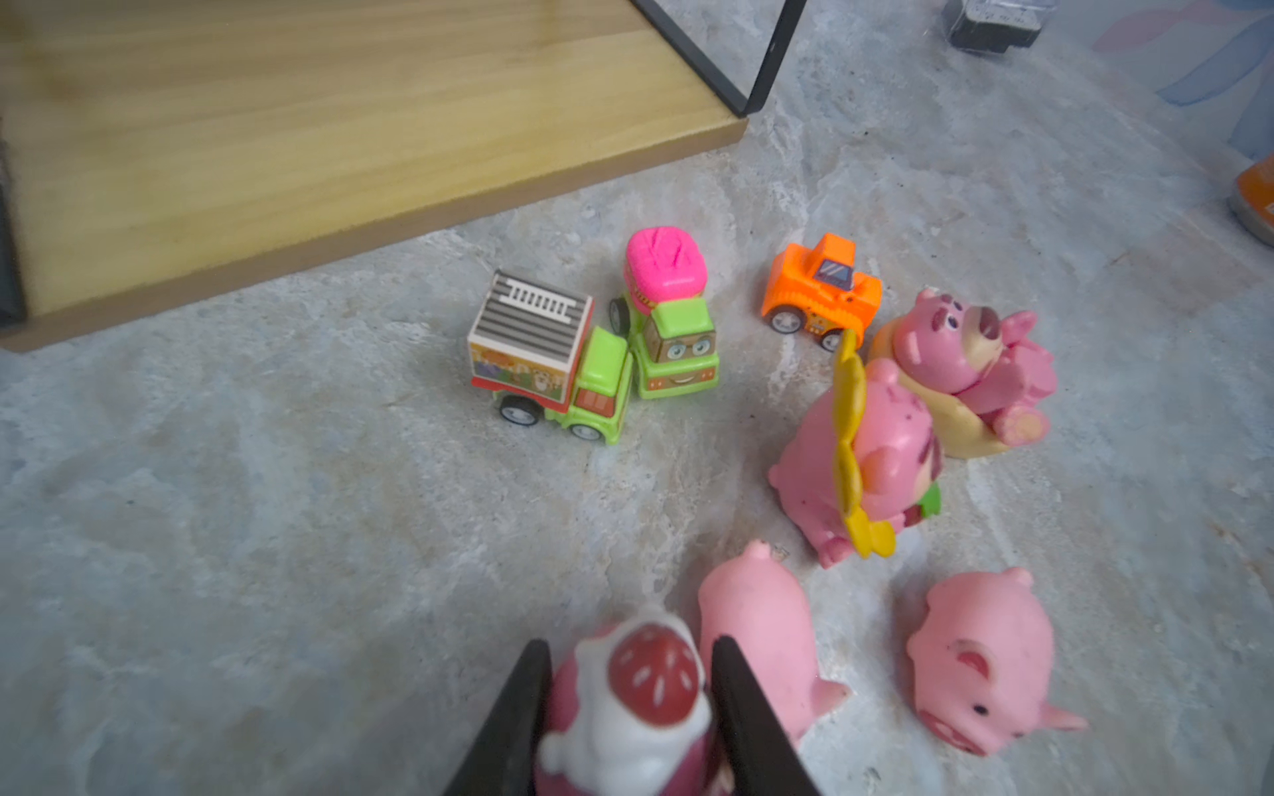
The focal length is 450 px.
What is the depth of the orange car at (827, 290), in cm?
17.1
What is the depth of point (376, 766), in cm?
10.8
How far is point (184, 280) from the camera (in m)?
0.14
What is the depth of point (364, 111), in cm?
18.2
